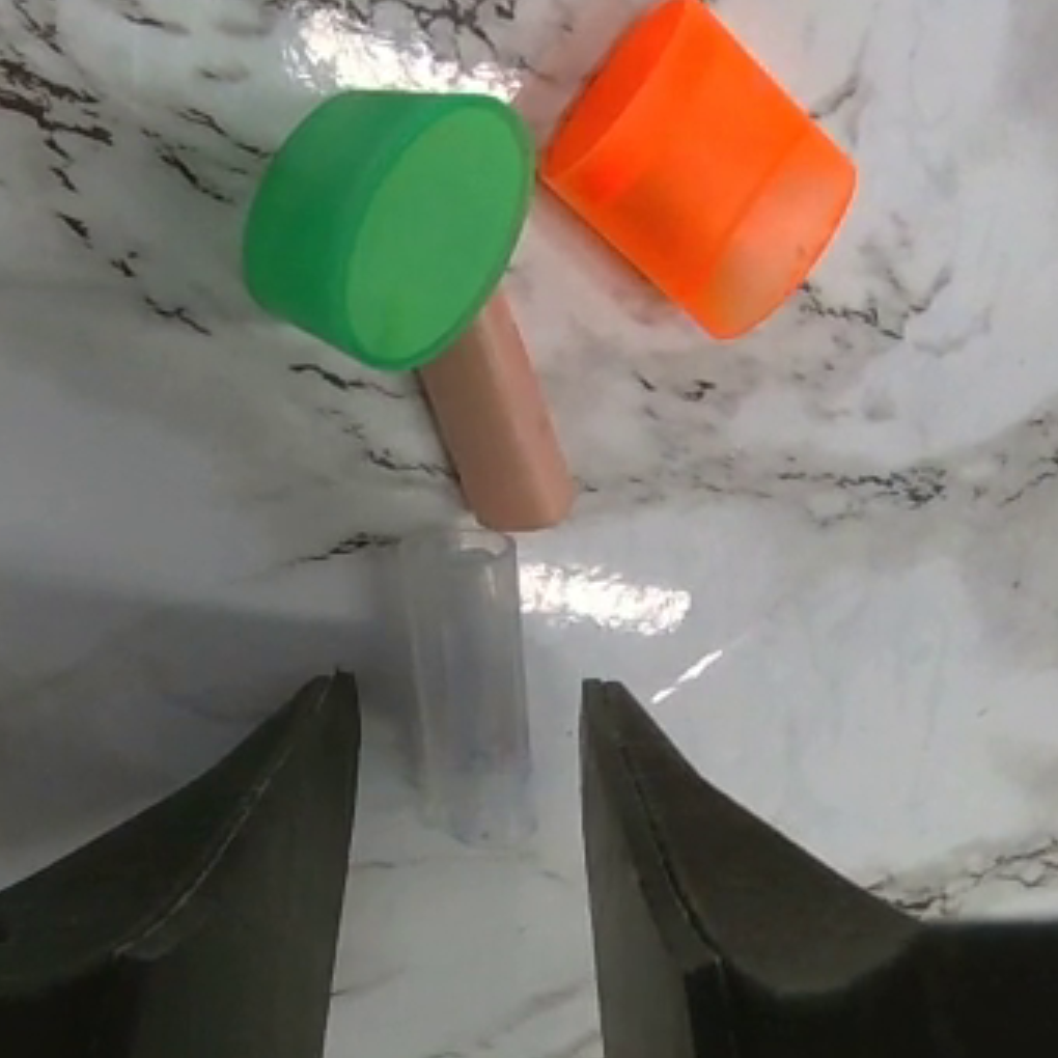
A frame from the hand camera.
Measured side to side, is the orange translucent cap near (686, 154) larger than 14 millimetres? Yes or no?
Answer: Yes
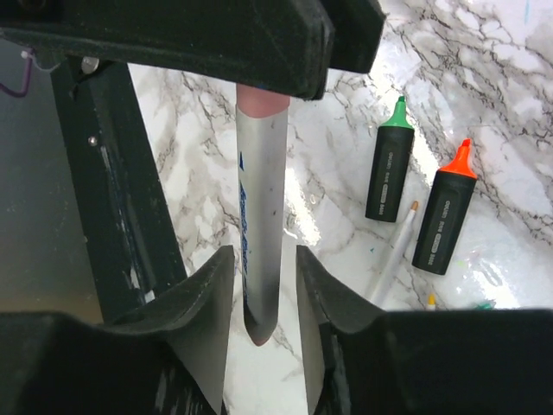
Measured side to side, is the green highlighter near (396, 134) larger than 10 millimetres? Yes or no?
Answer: Yes
